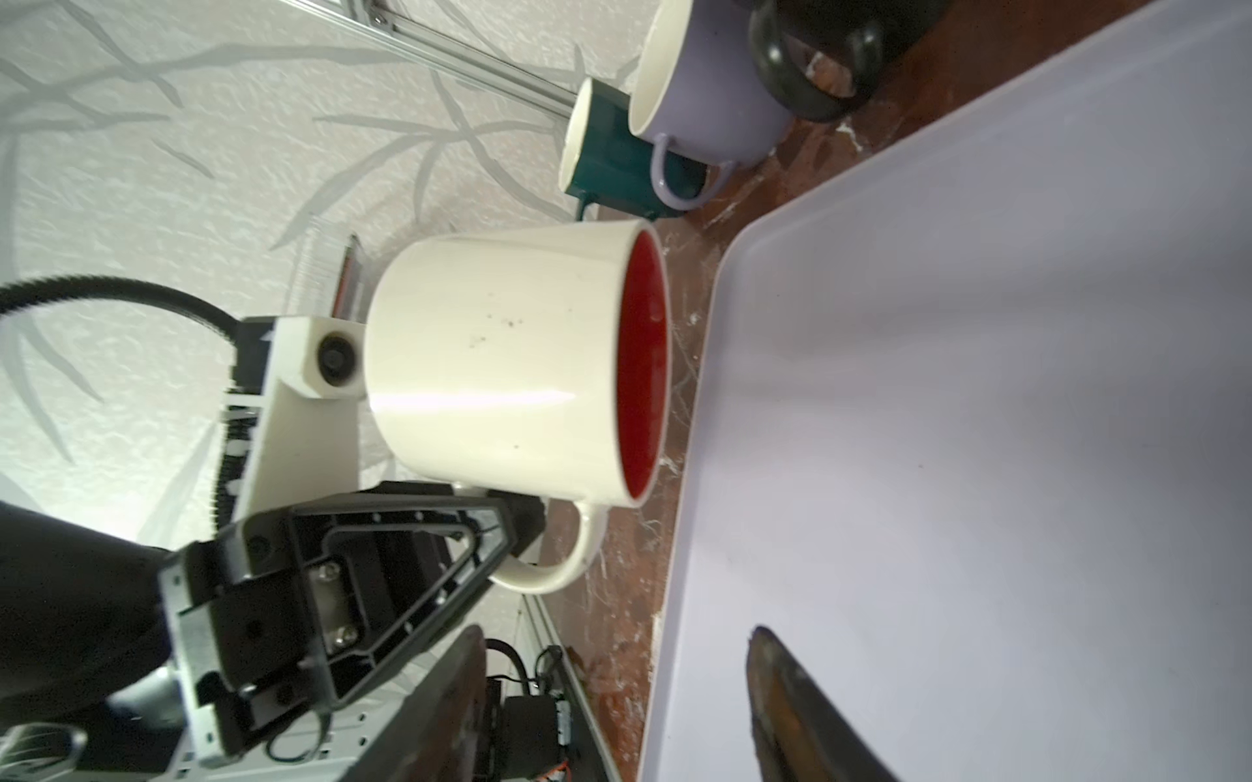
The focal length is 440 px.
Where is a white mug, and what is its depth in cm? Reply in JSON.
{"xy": [519, 324], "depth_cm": 11.2}
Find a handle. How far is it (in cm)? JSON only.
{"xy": [784, 79], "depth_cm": 18.8}
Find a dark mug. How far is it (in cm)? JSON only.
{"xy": [858, 30], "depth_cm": 20.1}
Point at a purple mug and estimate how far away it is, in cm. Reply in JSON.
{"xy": [706, 112], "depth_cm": 26.9}
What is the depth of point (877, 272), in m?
0.20
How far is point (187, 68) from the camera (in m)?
0.58
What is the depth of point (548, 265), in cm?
11.7
